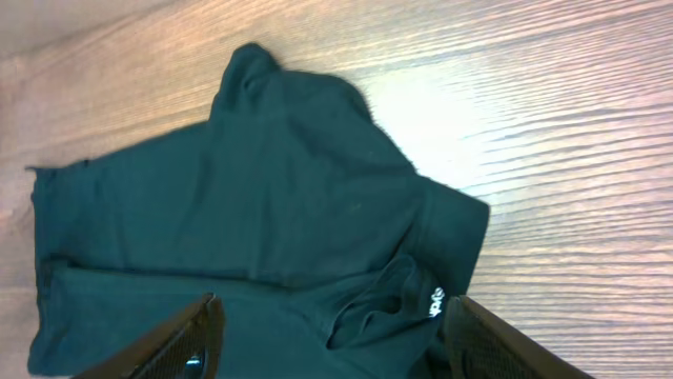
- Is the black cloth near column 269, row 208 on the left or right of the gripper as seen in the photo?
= left
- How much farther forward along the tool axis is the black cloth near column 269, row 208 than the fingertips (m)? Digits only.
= 0.281
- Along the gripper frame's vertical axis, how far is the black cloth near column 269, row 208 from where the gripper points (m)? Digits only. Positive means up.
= -0.117
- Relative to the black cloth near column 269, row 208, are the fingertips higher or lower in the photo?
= lower
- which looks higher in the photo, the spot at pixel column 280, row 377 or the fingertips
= the fingertips
